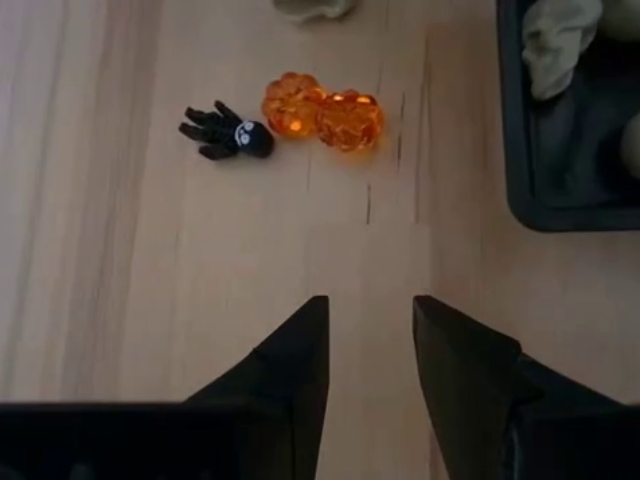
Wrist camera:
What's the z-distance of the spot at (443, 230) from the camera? roughly 14.3 cm
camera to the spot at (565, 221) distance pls roughly 8.4 cm
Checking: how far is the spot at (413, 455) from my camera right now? roughly 13.3 cm
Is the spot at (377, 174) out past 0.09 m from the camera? yes
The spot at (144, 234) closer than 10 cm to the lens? no
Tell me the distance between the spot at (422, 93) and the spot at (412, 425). roughly 11.2 cm
